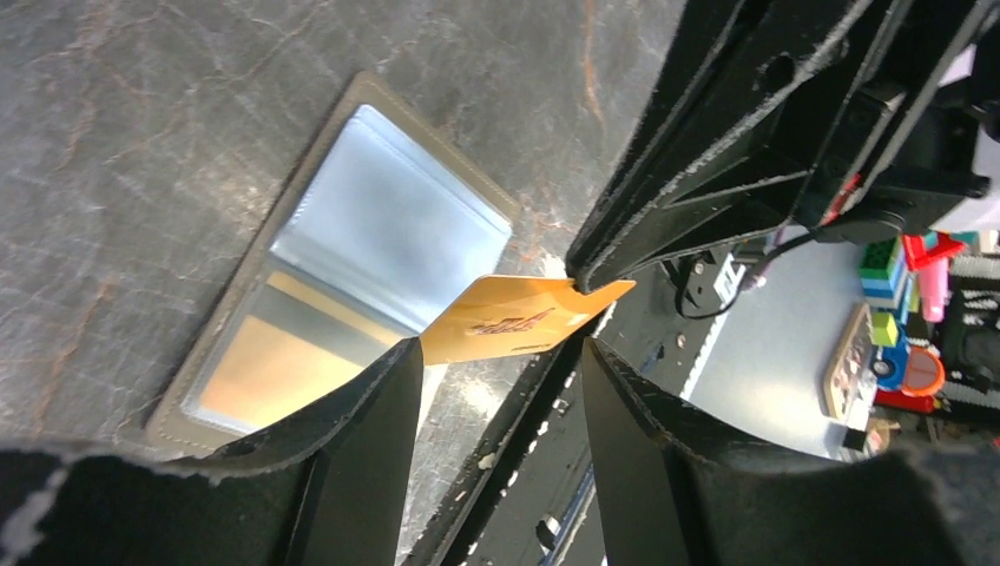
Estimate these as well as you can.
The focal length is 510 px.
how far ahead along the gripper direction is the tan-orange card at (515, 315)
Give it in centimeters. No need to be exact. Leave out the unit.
2
